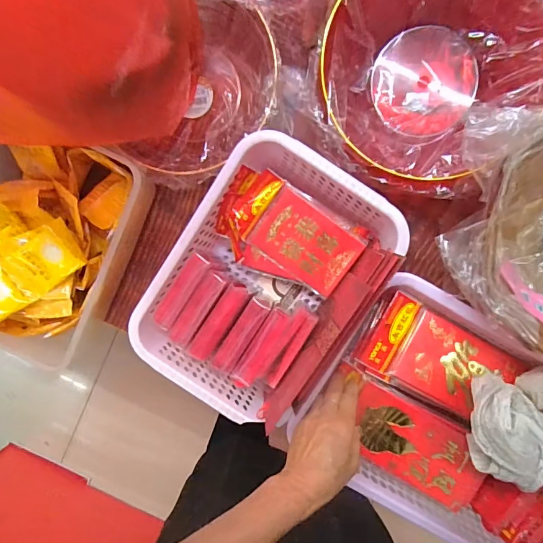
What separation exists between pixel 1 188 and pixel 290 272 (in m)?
0.35

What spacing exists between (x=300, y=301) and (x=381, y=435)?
0.639 feet

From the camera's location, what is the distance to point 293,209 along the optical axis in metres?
0.50

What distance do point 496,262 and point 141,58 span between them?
0.38 metres

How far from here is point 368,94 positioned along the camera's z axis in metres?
0.49

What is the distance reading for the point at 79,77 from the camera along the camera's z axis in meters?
0.37

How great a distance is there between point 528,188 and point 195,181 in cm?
39.0

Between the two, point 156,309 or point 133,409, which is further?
point 133,409

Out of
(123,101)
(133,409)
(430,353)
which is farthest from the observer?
(133,409)

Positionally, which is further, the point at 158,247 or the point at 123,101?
the point at 158,247

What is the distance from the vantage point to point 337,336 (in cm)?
42.6

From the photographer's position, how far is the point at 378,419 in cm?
48.6

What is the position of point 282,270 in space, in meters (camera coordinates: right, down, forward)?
(0.013, -0.001, 0.517)

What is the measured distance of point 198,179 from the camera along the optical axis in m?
0.55

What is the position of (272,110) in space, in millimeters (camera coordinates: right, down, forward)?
(1, -177, 469)

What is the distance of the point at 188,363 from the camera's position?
514 millimetres

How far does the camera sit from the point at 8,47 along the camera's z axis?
0.31 meters

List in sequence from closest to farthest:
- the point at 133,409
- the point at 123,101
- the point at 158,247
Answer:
the point at 123,101, the point at 158,247, the point at 133,409

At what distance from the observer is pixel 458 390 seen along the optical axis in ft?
1.53

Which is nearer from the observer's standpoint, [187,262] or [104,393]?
[187,262]

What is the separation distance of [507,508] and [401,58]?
547 mm

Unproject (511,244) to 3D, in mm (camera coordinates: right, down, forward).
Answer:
(257, -28, 442)

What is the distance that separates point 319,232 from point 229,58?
0.25m
